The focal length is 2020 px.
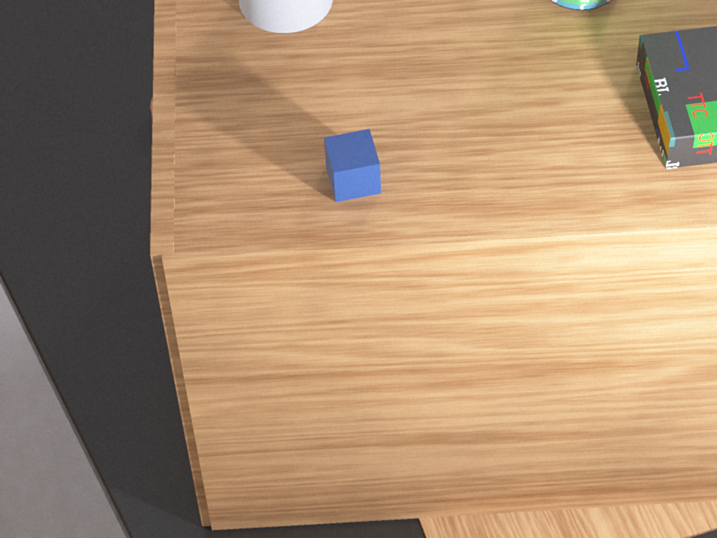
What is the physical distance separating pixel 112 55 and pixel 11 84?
88 millimetres

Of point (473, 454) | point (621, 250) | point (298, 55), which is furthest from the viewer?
point (473, 454)

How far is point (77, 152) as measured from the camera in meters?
1.640

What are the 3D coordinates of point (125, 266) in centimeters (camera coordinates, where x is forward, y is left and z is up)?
(157.0, 18.1, 0.2)

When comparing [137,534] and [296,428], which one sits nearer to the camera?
[296,428]

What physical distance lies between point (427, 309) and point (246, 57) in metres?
0.196

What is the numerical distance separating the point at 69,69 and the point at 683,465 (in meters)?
0.633

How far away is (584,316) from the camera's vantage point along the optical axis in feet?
4.056

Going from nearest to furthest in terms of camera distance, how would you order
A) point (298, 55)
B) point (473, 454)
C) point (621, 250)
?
point (621, 250), point (298, 55), point (473, 454)

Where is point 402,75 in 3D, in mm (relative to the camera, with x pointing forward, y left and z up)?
(1248, -27, 119)

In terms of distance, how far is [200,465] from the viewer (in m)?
1.356

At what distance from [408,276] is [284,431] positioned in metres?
0.184

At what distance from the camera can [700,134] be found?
1175mm

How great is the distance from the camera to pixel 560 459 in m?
1.372

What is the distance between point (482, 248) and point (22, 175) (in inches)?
22.45

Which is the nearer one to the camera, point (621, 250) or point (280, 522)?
point (621, 250)

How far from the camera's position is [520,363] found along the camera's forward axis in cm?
127.5

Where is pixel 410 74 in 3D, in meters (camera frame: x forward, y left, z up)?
(1.248, -0.032, 0.120)

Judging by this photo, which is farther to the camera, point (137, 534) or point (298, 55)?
point (137, 534)

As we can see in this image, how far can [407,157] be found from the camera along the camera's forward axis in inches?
47.59

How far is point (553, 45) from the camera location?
1259 millimetres

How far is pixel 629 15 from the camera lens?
1272 mm

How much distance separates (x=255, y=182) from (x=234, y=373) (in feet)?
0.444
